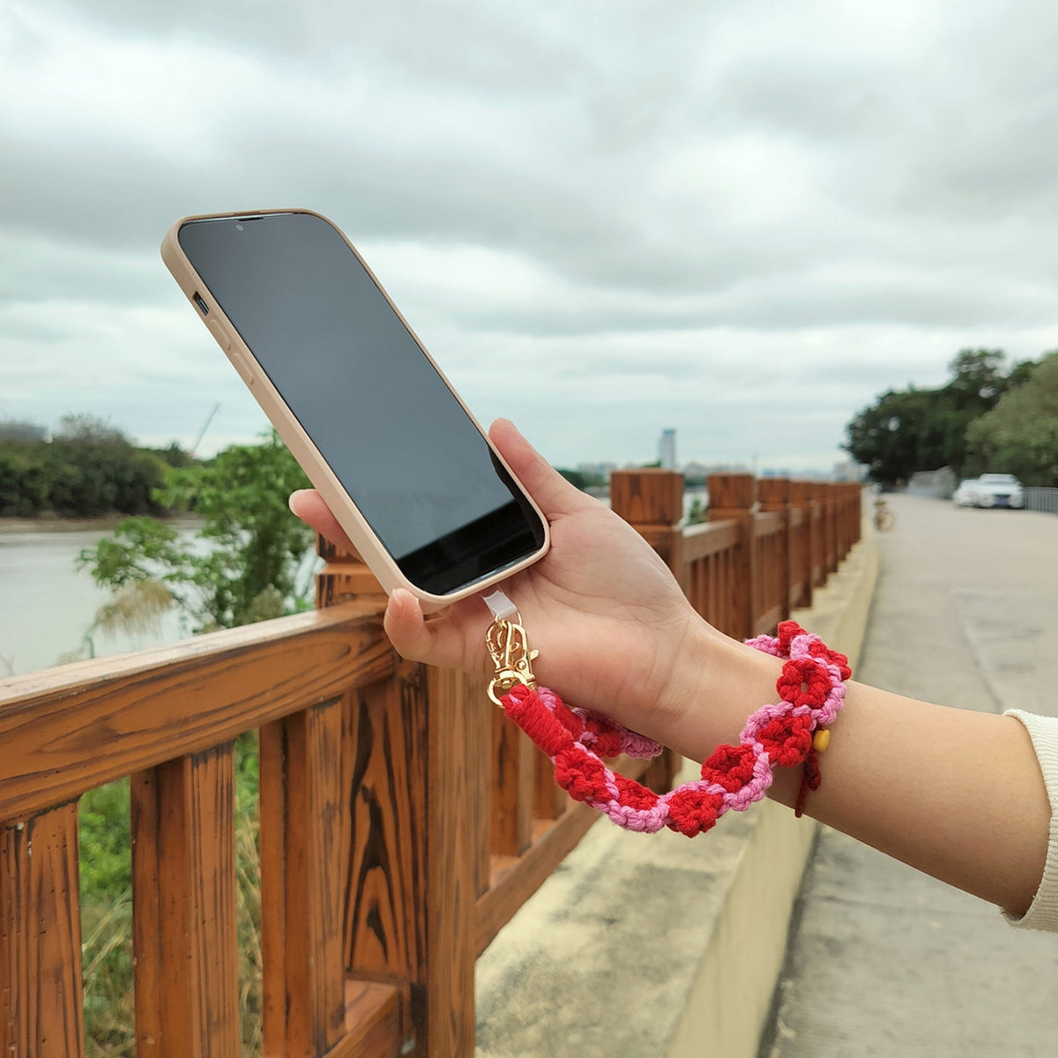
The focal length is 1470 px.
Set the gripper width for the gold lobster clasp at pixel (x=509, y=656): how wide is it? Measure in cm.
About 1.5 cm.
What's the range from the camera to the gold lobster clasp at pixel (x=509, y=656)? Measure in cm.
About 46.0 cm from the camera.
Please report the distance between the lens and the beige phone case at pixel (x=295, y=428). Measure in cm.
Depth: 43.1 cm.
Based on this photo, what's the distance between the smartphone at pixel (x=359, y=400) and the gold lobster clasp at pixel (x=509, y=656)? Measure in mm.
They're about 92 mm apart.
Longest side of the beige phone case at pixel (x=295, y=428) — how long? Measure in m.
It measures roughly 0.137 m.
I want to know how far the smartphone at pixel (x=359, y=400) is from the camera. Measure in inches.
I'd say 17.8 in.
